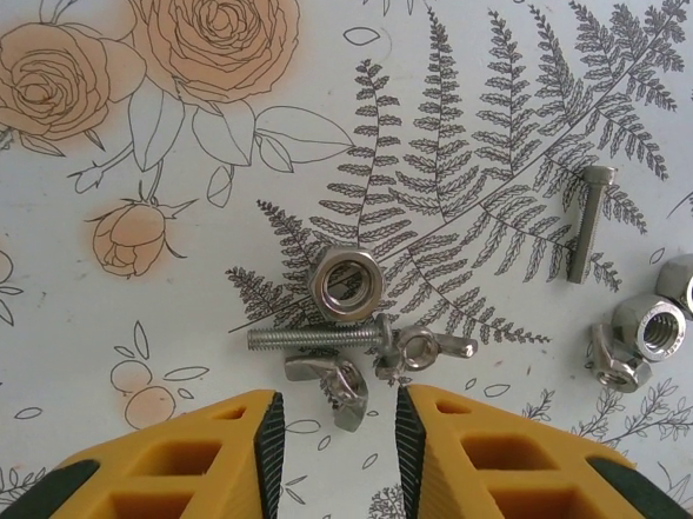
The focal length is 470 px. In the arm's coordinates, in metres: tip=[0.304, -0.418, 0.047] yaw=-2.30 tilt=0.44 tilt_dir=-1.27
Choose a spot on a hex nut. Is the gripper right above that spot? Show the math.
Hex nut: pixel (685, 278)
Going straight down, the gripper lands at: (313, 359)
Error right in the picture: about 0.116 m
Error up in the picture: about 0.016 m
Picture right, in the arm's axes = (cos(yaw), sin(yaw)) = (cos(-2.30), sin(-2.30)) = (-0.666, -0.746)
Picture up, in the arm's axes = (-sin(yaw), cos(yaw)) = (0.746, -0.666)
Move = error right * picture right + error up * picture up = 0.116 * (-0.666, -0.746) + 0.016 * (0.746, -0.666) = (-0.065, -0.097) m
Target = tip + move = (0.304, -0.418) + (-0.065, -0.097) = (0.239, -0.515) m
Distance to move = sqrt((-0.065)^2 + (-0.097)^2) = 0.117 m
Lined up (within 0.02 m)? 0.117 >= 0.02, so no
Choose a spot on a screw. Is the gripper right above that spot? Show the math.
Screw: pixel (599, 177)
Going straight down, the gripper lands at: (313, 359)
Error right in the picture: about 0.084 m
Error up in the picture: about 0.048 m
Picture right, in the arm's axes = (cos(yaw), sin(yaw)) = (cos(-2.30), sin(-2.30)) = (-0.666, -0.746)
Picture up, in the arm's axes = (-sin(yaw), cos(yaw)) = (0.746, -0.666)
Move = error right * picture right + error up * picture up = 0.084 * (-0.666, -0.746) + 0.048 * (0.746, -0.666) = (-0.020, -0.095) m
Target = tip + move = (0.304, -0.418) + (-0.020, -0.095) = (0.284, -0.513) m
Distance to move = sqrt((-0.020)^2 + (-0.095)^2) = 0.097 m
Lined up (within 0.02 m)? 0.097 >= 0.02, so no
